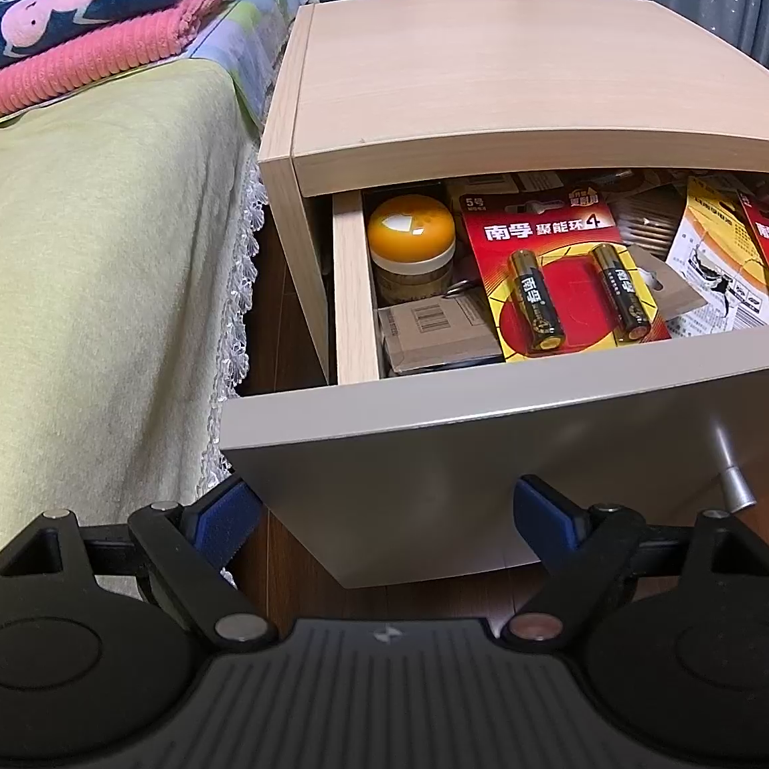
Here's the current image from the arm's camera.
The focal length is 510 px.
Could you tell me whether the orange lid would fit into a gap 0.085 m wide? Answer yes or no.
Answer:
Yes
